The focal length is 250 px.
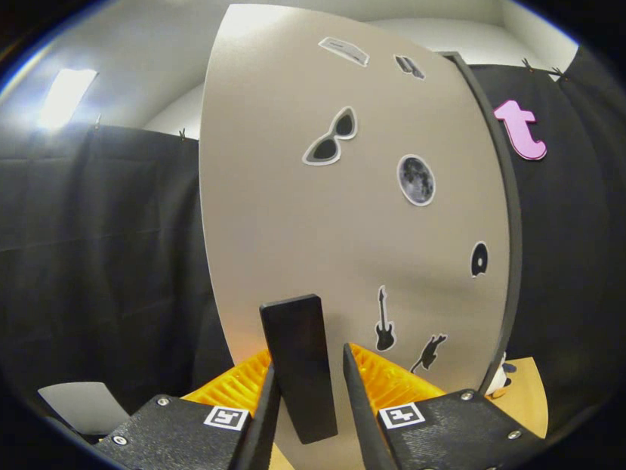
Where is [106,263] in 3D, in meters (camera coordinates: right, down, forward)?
(-0.825, 0.119, 0.730)

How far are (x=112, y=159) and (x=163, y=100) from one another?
2089 mm

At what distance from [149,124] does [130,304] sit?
2.732 metres

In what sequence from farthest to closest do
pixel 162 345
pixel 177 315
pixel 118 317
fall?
pixel 177 315 > pixel 162 345 > pixel 118 317

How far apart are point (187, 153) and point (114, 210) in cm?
57.3

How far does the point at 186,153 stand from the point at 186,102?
1499 mm

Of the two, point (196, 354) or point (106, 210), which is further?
point (196, 354)

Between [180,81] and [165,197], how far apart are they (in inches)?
81.78

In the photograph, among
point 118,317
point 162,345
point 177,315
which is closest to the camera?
point 118,317

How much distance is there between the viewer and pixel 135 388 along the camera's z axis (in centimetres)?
61.3

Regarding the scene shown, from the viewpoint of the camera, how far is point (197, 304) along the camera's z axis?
3.468 feet

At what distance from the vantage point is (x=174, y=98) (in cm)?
210.8

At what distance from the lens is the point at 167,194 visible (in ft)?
3.463

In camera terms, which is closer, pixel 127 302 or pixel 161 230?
pixel 127 302

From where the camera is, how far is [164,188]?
104.6 centimetres

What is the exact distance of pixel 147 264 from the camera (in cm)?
89.8

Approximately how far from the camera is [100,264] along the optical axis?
2.302 ft

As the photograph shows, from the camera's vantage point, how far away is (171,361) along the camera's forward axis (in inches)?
32.79

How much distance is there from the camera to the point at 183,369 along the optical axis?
87.1cm

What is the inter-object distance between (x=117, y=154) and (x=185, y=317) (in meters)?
0.946

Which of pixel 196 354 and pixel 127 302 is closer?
pixel 127 302

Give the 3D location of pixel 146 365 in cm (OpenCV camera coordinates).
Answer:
(-69.9, 61.7, 72.0)

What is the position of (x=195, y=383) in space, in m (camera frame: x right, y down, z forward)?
(-0.574, 0.819, 0.892)
